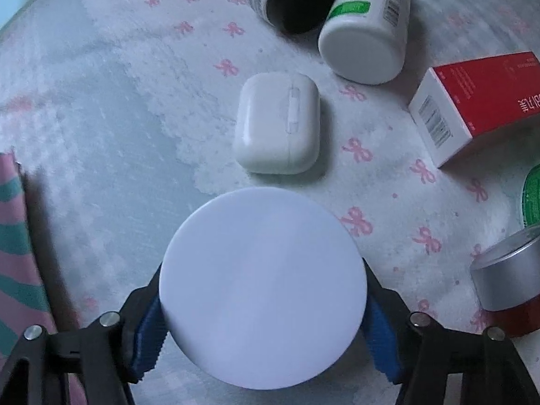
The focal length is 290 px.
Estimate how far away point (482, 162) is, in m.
0.13
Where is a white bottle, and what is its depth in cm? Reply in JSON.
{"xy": [363, 33], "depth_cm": 11.7}
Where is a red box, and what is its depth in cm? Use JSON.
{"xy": [461, 102], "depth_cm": 10.3}
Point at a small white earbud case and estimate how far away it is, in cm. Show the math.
Position in the image: (276, 135)
Endpoints: (236, 121), (320, 124)
Size in the image = sqrt((320 - 236)^2 + (124 - 121)^2) = 84 px
True size ≈ 4.1 cm
Distance from the camera = focal length * true size / size in the image = 290 * 4.1 / 84 = 14.2 cm
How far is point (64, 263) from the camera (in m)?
0.14
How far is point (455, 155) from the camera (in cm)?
11.6
